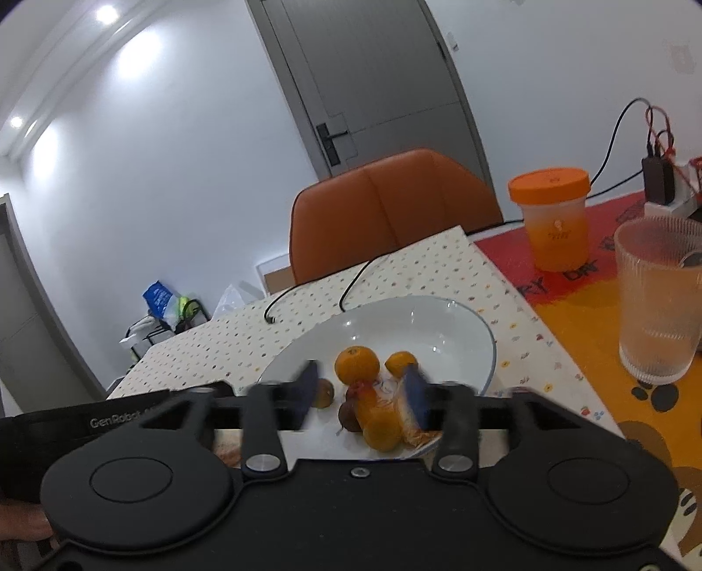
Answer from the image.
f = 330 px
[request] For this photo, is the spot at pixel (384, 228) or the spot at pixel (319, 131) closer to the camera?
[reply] spot at pixel (384, 228)
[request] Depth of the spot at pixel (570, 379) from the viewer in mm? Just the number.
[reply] 197
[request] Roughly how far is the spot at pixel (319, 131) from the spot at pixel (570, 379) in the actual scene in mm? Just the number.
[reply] 1650
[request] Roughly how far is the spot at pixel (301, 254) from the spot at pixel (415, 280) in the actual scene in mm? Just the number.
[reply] 291
